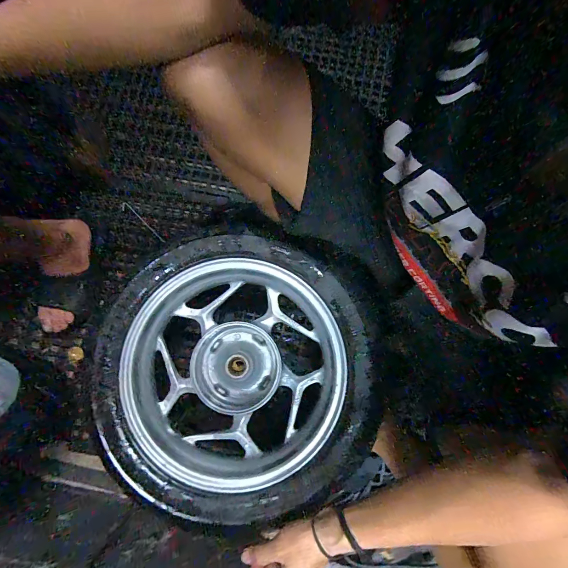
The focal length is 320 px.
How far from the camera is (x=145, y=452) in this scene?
19.46 inches

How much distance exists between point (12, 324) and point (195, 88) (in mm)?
695

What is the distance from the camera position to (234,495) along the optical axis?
0.477 meters

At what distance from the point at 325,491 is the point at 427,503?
168mm

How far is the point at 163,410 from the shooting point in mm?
540

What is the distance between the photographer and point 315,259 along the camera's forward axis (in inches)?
20.53

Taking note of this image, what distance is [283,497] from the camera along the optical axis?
470 millimetres

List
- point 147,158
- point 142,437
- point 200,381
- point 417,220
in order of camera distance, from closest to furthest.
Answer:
point 417,220, point 147,158, point 142,437, point 200,381

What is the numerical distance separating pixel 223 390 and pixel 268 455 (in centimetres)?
13.3

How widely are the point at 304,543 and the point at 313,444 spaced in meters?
0.135

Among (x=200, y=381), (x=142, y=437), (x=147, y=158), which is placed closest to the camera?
(x=147, y=158)

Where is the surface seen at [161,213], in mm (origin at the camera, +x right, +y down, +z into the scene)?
(-194, -111, 510)

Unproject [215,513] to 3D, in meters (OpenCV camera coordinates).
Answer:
(-0.098, 0.328, 0.463)

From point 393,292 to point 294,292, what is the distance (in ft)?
0.564

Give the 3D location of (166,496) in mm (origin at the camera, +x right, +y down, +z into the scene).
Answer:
(-173, 311, 473)

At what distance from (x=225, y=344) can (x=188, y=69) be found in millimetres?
428

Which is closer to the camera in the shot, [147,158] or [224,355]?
[147,158]

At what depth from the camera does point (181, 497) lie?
0.473 meters

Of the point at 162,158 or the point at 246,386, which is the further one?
the point at 246,386

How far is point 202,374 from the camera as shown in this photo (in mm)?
579

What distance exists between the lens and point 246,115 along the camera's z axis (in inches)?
15.09

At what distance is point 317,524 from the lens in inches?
14.83

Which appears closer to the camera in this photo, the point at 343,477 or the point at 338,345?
the point at 343,477
